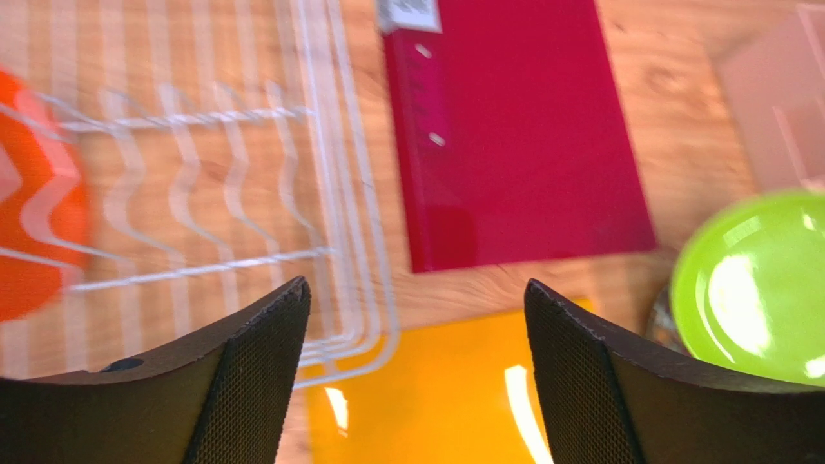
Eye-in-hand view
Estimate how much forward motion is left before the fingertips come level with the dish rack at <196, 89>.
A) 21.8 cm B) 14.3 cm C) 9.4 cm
A) 21.8 cm
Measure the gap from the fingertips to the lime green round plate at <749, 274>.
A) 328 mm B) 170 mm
A) 328 mm
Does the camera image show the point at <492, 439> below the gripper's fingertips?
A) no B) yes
B) yes
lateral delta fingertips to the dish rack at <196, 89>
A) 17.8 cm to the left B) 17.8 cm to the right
A) 17.8 cm to the left
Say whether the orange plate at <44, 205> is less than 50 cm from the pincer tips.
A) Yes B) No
A) Yes
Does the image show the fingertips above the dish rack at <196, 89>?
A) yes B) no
B) no
